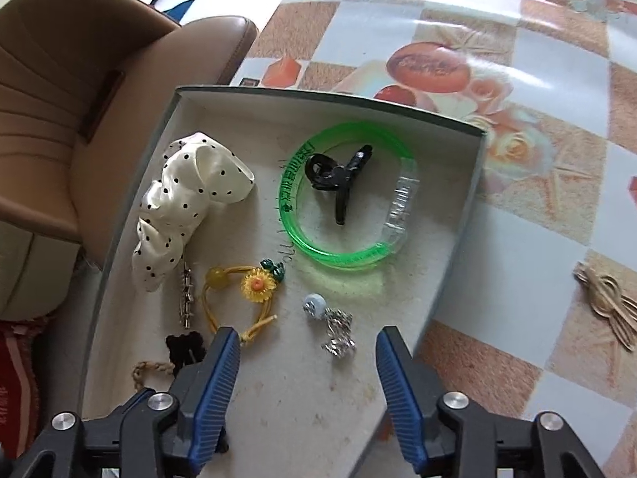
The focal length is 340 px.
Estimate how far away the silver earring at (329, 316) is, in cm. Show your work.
Actual size ≈ 3.5 cm
Opposite edges: (318, 294), (348, 355)
Apparent size = sqrt((348 - 318)^2 + (355 - 294)^2) = 68 px
Distance from the camera = focal length * actual size / apparent size = 340 * 3.5 / 68 = 17.5 cm
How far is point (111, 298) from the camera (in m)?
0.23
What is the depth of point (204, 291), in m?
0.21
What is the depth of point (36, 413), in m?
1.18
